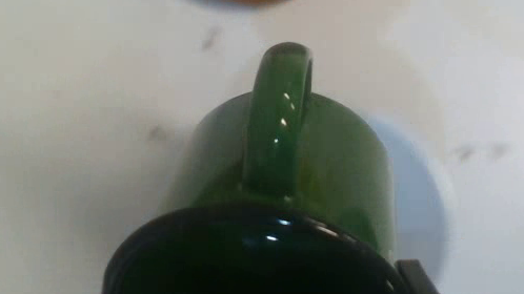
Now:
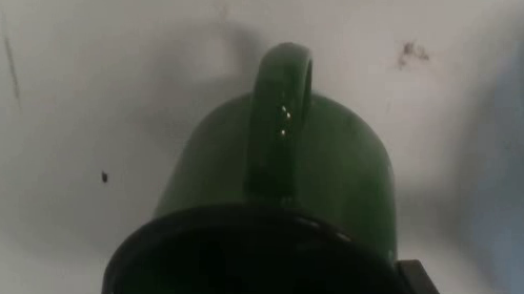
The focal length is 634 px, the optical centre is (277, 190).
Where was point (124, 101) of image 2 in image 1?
[5, 129]
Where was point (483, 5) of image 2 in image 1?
[203, 106]
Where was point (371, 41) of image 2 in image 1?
[147, 115]
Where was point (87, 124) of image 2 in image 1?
out of view
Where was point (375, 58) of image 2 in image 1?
[148, 124]
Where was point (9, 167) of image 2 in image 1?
out of view
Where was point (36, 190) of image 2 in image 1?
out of view
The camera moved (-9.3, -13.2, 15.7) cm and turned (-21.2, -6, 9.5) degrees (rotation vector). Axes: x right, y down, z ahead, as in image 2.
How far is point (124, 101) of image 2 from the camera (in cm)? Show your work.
Same point in image 1: (5, 129)
Lens distortion: small
With the camera's turn undone = (5, 129) rotated by (21.2, 6, -9.5) degrees = (32, -74)
Disparity in y = -74 - 101 = -175 px
Pixels from centre = -74 - 190 = -264 px
Depth = (focal length · move down - pixels from centre · move ahead) / disparity = (634 · (-13.2) - (-264) · 15.7) / (-175) = (-8368.8 - (-4144.8)) / (-175) = -4224 / (-175) = 24.1 cm
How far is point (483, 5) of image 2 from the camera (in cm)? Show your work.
Same point in image 1: (203, 106)
Lens distortion: small
With the camera's turn undone = (203, 106) rotated by (21.2, 6, -9.5) degrees = (230, -145)
Disparity in x = 230 - 483 = -253 px
Pixels from centre = 230 - 277 = -47 px
Depth = (focal length · move right - pixels from centre · move ahead) / disparity = (634 · (-9.3) - (-47) · 15.7) / (-253) = (-5896.2 - (-737.9)) / (-253) = -5158.3 / (-253) = 20.4 cm
